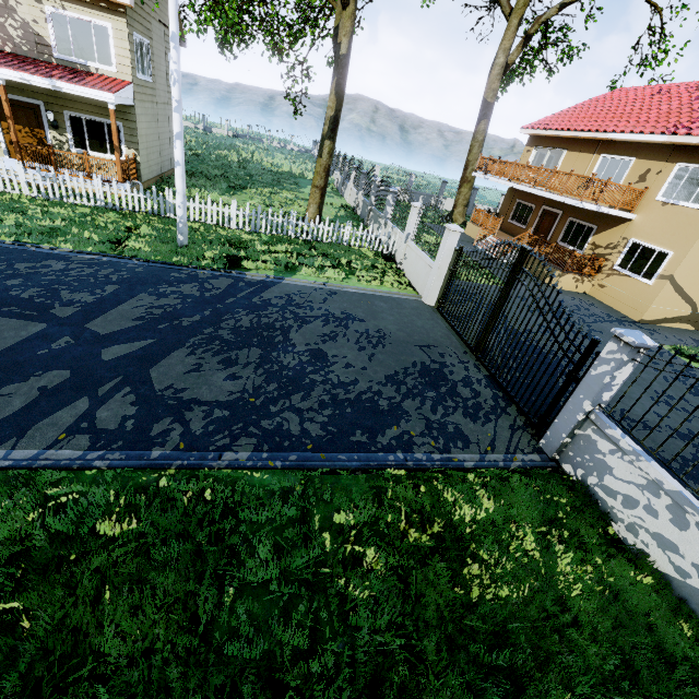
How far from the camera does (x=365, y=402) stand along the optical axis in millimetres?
6539

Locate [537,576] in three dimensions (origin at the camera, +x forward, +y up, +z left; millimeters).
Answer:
(4125, -2675, -2224)

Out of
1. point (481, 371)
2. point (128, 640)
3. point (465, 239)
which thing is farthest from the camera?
point (465, 239)

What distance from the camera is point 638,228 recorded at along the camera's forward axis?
15.2 metres

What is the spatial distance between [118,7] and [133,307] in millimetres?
12346

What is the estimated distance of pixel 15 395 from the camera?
5043mm

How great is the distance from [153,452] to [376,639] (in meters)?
3.52

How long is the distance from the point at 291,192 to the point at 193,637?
23.4 meters

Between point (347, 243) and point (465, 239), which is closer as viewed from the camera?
point (347, 243)

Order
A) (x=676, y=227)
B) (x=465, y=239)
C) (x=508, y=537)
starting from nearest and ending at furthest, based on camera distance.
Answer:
(x=508, y=537), (x=676, y=227), (x=465, y=239)

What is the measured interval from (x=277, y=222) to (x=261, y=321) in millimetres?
8398

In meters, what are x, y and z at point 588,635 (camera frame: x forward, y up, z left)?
(3.80, -3.10, -2.59)

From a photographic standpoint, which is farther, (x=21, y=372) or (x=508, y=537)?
(x=21, y=372)

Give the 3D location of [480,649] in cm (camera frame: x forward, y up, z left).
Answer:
(346, -297, -129)

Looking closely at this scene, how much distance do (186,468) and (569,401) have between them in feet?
20.2

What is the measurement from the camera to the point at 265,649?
10.6 feet

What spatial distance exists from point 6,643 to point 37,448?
7.45 ft

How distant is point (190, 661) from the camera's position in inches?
116

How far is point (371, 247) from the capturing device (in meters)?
14.8

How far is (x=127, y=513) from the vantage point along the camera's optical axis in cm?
386

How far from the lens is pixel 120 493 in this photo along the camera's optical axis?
4000 mm

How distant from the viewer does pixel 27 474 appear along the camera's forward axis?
4.14 m

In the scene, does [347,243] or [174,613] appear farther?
[347,243]
